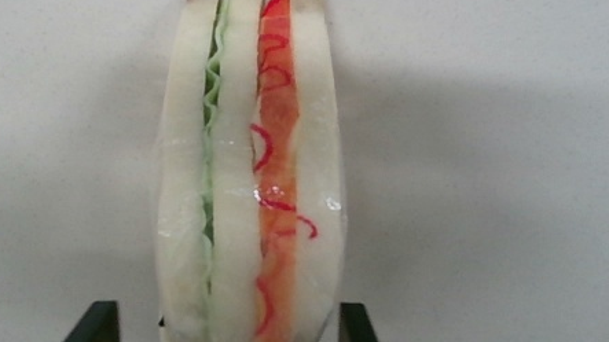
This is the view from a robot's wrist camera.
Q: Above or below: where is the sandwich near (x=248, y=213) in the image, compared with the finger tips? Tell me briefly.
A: The sandwich near (x=248, y=213) appears above the finger tips in the image.
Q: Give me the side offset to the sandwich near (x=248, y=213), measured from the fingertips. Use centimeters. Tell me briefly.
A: Around 0.6 centimetres to the right.
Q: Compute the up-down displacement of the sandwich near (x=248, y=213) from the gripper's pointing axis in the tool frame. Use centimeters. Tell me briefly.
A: I'd say 4.2 centimetres up.
